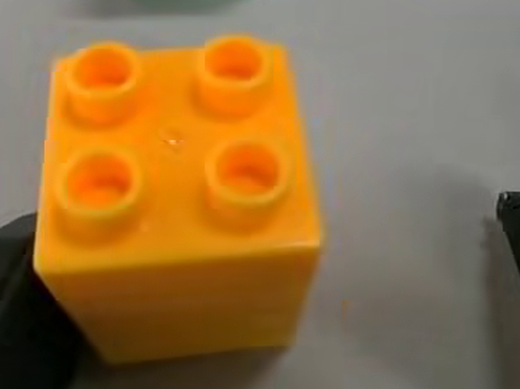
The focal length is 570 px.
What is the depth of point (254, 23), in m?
0.13
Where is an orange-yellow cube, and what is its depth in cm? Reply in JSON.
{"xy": [179, 242], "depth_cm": 6.2}
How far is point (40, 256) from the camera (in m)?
0.06
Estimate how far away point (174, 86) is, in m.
0.08
